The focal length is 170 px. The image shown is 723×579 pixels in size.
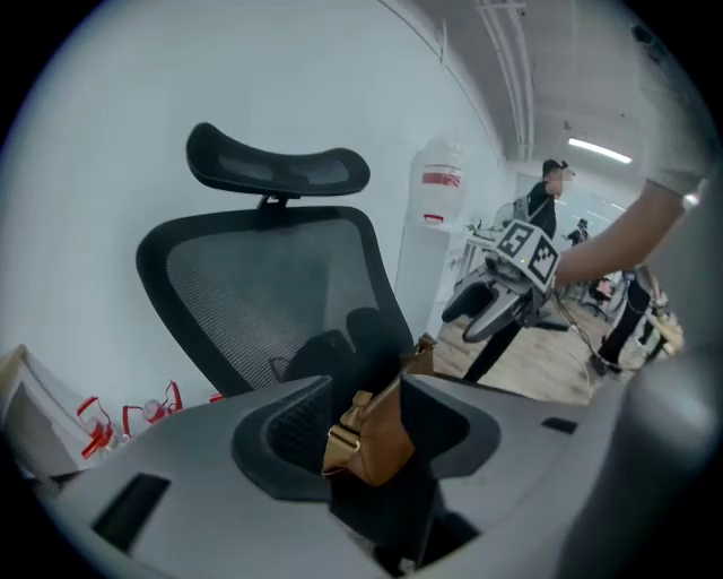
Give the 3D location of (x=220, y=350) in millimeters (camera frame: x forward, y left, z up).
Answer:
(190, 197, -84)

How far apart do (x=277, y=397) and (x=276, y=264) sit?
279mm

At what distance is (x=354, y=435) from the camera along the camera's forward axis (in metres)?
0.179

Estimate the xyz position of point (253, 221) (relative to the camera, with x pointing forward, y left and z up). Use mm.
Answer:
(286, 212, 134)

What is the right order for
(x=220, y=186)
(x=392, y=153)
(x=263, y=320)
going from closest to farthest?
1. (x=220, y=186)
2. (x=263, y=320)
3. (x=392, y=153)

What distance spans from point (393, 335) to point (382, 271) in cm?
17.9

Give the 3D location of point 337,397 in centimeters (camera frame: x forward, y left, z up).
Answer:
(28.3, 4.7, -20.0)

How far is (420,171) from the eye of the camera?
2.552 feet

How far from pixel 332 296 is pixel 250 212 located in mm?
244

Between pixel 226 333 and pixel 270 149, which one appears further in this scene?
pixel 270 149

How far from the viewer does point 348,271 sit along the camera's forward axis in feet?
1.344

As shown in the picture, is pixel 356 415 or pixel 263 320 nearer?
pixel 356 415

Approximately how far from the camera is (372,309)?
1.386 ft

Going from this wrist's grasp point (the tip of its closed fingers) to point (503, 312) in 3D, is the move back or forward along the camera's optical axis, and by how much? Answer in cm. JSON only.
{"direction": "forward", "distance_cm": 8.1}

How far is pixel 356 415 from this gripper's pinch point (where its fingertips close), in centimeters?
14.8

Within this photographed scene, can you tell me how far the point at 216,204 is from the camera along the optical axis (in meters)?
0.353

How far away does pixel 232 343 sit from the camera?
0.204 metres

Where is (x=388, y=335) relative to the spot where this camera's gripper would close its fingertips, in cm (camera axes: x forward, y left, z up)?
(31.5, -5.7, -6.3)

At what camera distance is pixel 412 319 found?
41.86 inches

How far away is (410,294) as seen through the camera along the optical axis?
3.377 ft

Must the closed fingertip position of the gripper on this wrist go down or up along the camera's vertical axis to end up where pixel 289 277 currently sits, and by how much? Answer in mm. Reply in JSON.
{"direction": "up", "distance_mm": 77}

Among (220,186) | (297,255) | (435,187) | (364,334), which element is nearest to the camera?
(220,186)

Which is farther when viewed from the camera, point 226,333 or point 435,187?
point 435,187

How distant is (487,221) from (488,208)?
20.0 centimetres

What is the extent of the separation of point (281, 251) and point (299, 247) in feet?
0.143

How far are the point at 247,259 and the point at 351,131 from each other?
2.025 feet

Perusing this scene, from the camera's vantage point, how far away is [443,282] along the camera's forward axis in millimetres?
881
